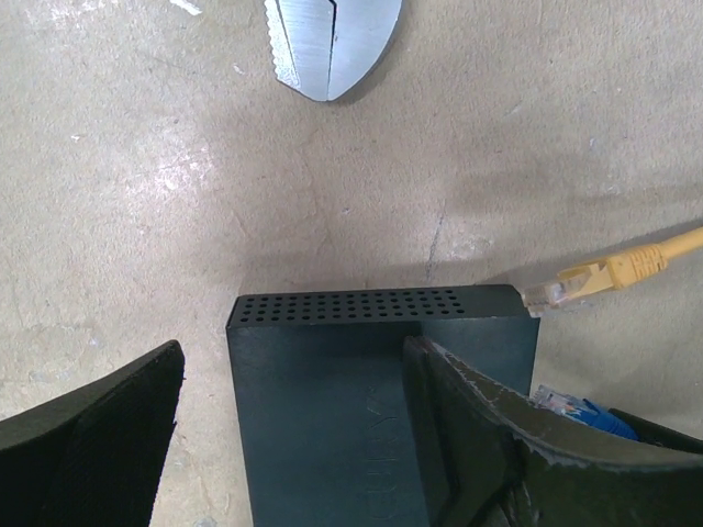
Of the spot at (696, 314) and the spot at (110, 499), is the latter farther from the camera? Nope
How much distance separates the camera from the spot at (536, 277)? 174 mm
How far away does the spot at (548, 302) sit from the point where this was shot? 178 mm
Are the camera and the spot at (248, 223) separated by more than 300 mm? Nope
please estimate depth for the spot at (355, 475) 171 mm
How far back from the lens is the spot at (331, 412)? 160 mm
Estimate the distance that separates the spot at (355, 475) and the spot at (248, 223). 99 mm
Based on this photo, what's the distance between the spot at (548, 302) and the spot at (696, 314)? 58 mm
